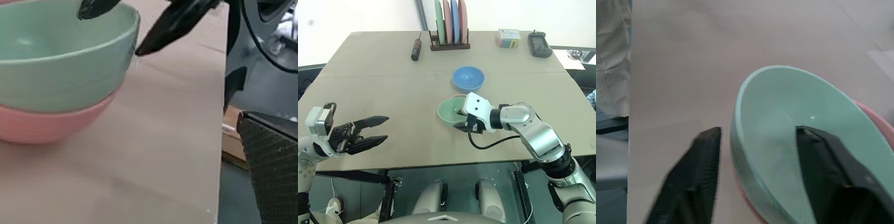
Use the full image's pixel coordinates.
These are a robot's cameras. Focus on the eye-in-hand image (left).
Camera distance of the spot at (249, 135)?
Around 104 mm.
Camera distance of the pink bowl at (23, 126)?
Around 267 mm.
Camera distance of the spot at (123, 222)?
Around 268 mm.
Camera distance of the spot at (283, 166)?
Around 87 mm.
